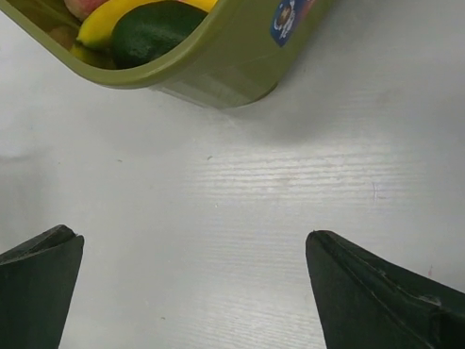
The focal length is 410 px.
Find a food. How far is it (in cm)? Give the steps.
Location: (158, 24)
Opposite edges: (111, 52), (193, 7)
Apparent size = √((193 − 111)² + (52 − 7)²) = 94 px
True size ≈ 6.4 cm
Depth = focal length × true size ÷ apparent size = 410 × 6.4 ÷ 94 = 27.9 cm
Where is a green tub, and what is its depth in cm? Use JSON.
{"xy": [225, 67], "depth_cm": 25.7}
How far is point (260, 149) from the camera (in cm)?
36.8
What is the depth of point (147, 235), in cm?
41.8
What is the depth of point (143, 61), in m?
0.263
